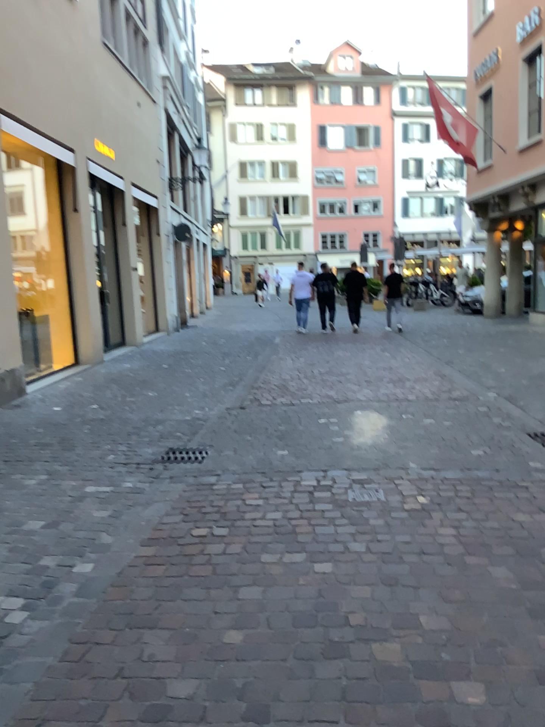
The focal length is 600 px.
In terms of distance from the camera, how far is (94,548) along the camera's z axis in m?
3.15

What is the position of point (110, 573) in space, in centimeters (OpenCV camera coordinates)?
(-76, 104, 286)

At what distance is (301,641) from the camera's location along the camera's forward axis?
2.20 m

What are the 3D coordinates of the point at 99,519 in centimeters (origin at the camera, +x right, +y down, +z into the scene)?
(-102, 97, 355)

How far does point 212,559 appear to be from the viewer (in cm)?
292

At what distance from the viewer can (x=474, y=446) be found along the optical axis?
4641 mm

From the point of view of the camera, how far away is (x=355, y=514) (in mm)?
3391

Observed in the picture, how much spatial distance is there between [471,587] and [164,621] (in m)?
1.27

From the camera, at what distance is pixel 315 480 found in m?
4.06

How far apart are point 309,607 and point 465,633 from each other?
1.98 feet

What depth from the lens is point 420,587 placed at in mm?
2543

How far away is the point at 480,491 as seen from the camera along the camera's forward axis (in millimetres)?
3672

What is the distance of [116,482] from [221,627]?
211 centimetres

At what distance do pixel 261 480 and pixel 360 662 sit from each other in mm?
2126

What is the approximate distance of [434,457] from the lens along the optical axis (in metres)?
4.41

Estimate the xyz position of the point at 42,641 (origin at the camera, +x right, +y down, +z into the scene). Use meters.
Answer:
(-0.88, 1.10, 2.31)
